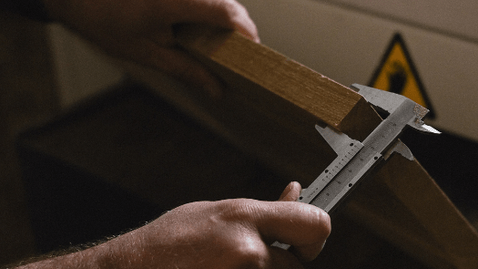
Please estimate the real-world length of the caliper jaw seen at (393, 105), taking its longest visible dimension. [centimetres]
7.7 centimetres
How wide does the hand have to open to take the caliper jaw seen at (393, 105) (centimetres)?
1.6 centimetres
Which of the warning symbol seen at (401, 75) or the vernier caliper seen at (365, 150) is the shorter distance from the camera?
the vernier caliper
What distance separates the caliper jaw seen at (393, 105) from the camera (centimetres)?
51.9 centimetres
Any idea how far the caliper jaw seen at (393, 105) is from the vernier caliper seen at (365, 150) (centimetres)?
4.9 centimetres
